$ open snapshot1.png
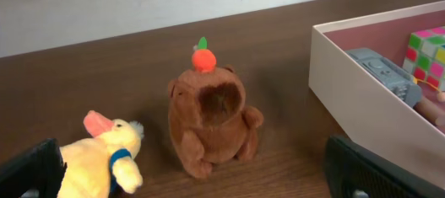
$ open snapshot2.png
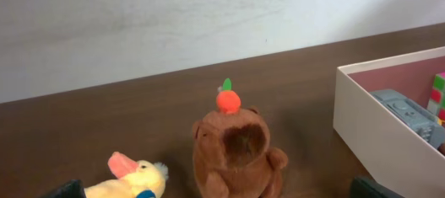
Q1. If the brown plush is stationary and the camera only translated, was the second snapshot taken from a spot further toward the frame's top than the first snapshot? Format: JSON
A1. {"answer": "yes"}

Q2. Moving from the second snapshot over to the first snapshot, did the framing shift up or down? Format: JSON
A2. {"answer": "down"}

